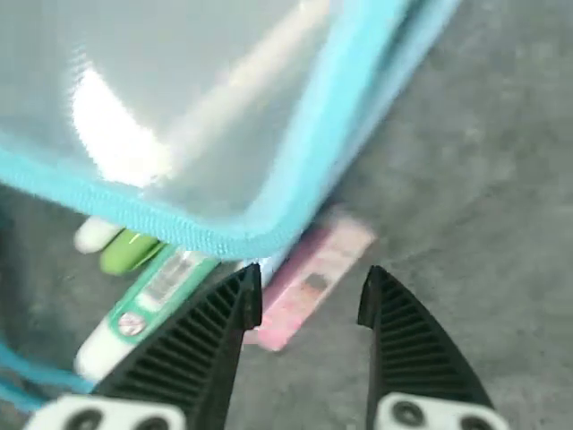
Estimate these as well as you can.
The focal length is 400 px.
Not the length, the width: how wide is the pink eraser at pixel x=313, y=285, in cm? around 2.1 cm
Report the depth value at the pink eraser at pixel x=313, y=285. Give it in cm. around 15.2 cm
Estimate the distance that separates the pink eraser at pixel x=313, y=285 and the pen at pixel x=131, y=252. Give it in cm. around 6.9 cm
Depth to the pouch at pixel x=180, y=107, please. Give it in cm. around 14.4 cm
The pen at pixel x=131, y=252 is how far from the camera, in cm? around 15.0 cm
